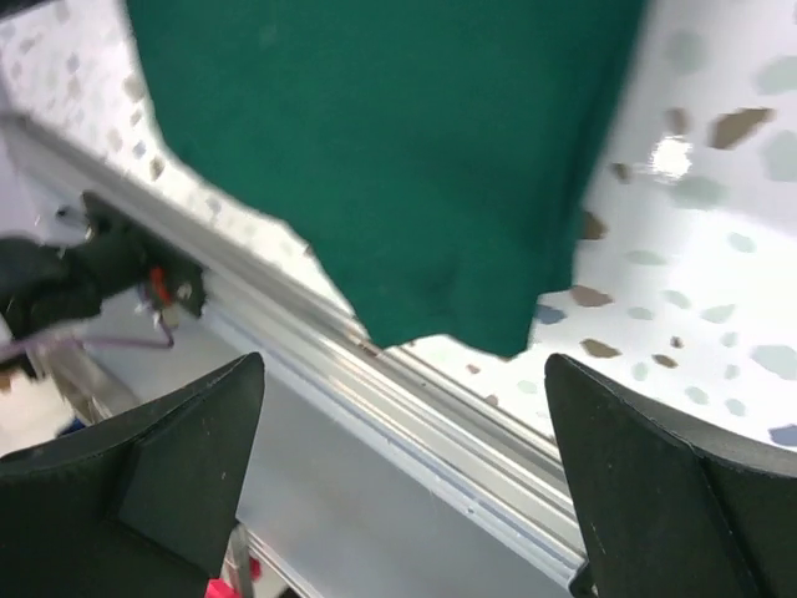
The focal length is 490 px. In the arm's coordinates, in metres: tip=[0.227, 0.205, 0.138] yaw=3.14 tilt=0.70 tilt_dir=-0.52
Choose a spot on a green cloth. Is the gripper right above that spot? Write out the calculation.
Green cloth: pixel (421, 136)
Spot straight below the gripper: (518, 268)
Gap right in the image: about -0.049 m
Gap up in the image: about 0.048 m
Image right, in the arm's axes = (cos(yaw), sin(yaw)) = (cos(3.14), sin(3.14)) = (-1.000, 0.002)
Image up, in the arm's axes = (-sin(yaw), cos(yaw)) = (-0.002, -1.000)
Move = gap right * image right + gap up * image up = -0.049 * (-1.000, 0.002) + 0.048 * (-0.002, -1.000) = (0.049, -0.048) m
New position = tip + move = (0.227, 0.205) + (0.049, -0.048) = (0.276, 0.157) m
Distance to move = sqrt(0.049^2 + (-0.048)^2) = 0.069 m
Lined up (within 0.02 m)? 0.069 >= 0.02, so no
